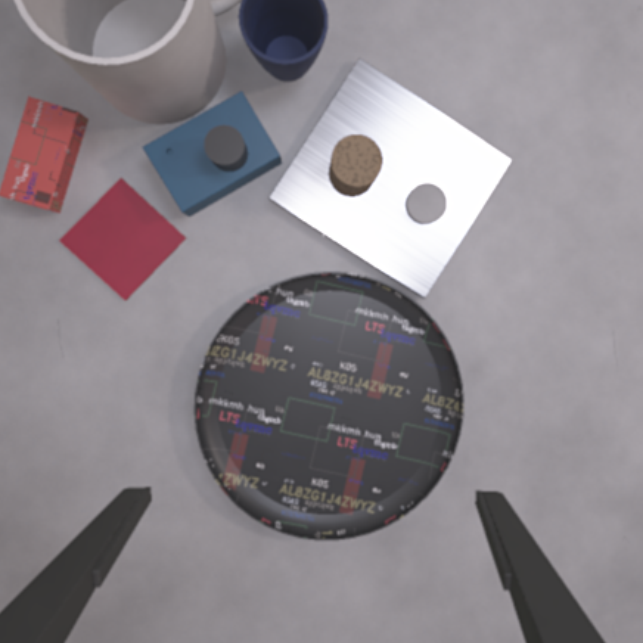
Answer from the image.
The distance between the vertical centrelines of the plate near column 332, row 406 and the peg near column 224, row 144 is 17.0 centimeters.
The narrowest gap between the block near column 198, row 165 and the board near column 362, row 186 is 0.5 centimeters.
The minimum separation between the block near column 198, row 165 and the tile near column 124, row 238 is 1.1 centimeters.
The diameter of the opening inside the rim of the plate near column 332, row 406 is 17.1 centimeters.
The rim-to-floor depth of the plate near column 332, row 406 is 1.1 centimeters.
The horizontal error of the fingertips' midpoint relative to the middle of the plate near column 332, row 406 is 2.7 centimeters.
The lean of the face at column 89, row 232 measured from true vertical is 90°.
